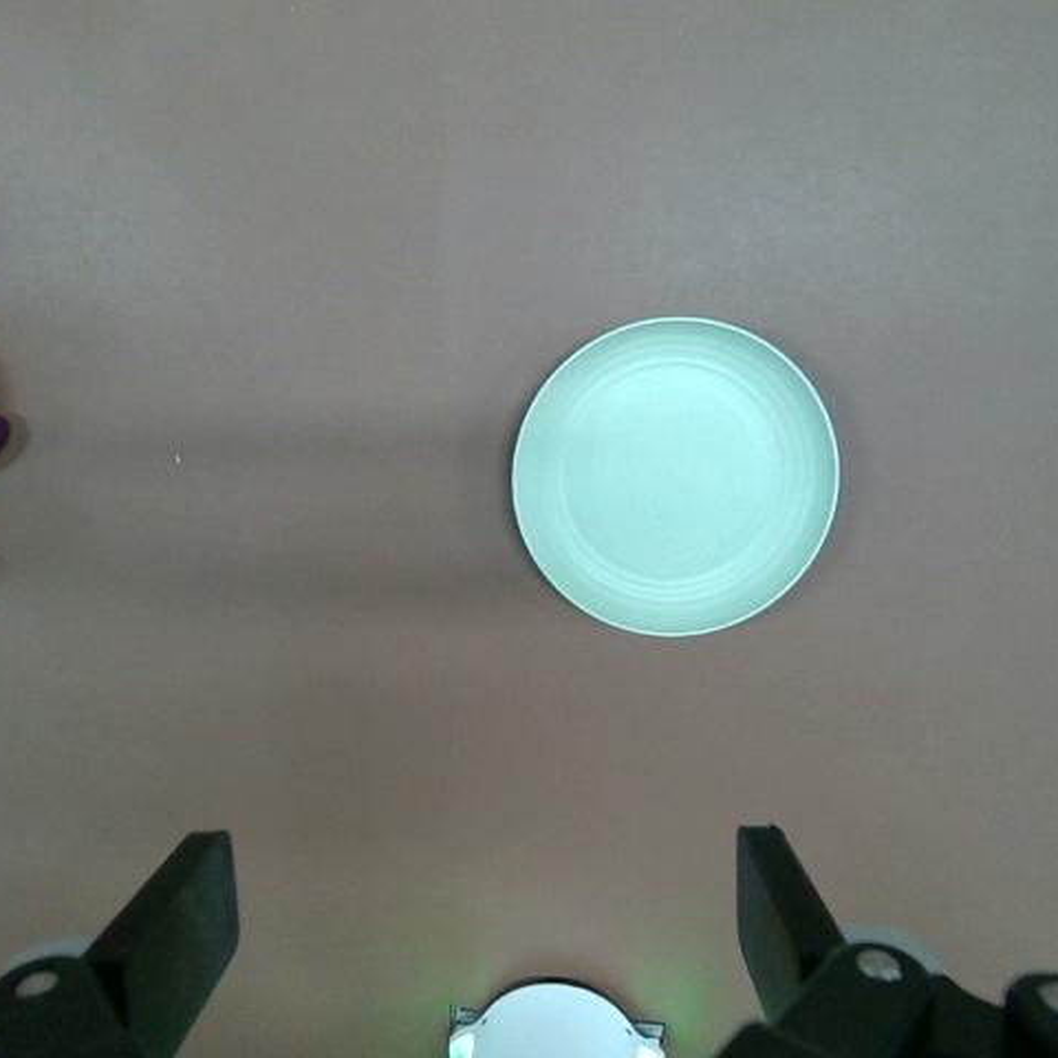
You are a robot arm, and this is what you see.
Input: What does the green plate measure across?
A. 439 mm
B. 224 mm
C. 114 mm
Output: B. 224 mm
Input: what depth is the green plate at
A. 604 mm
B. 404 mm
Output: A. 604 mm
